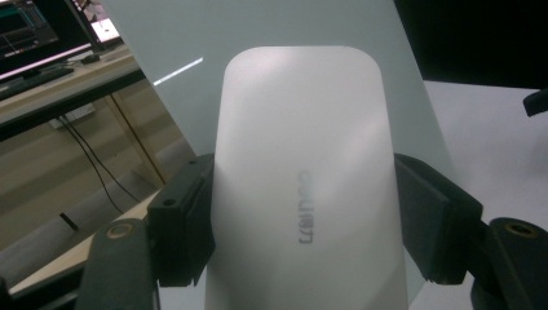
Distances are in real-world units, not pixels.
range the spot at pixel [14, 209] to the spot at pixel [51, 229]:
74.1 centimeters.
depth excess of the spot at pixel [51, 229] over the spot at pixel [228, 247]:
157.2 centimeters.
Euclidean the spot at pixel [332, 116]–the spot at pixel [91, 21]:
187.8 centimeters.
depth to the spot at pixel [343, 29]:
20.6 centimeters.
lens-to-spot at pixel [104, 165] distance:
126.7 centimeters.
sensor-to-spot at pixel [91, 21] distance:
150.5 centimeters.
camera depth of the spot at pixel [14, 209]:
104.9 centimeters.
